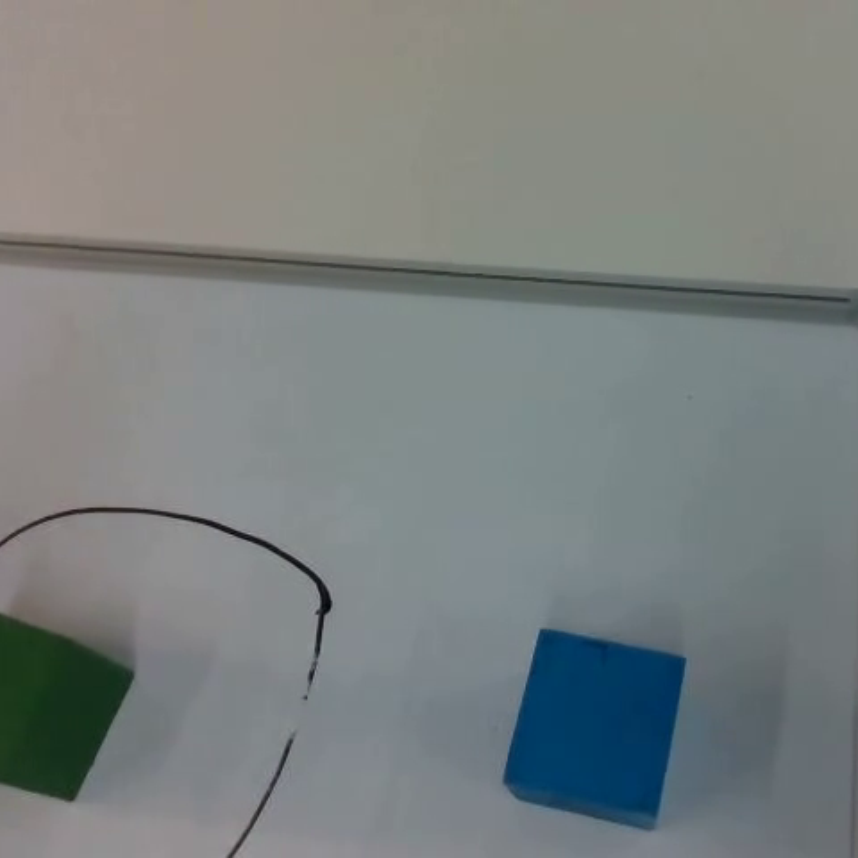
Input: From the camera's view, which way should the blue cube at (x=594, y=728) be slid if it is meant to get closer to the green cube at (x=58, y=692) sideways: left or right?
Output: Left
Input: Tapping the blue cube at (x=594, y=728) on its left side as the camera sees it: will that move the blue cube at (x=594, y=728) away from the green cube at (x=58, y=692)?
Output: Yes
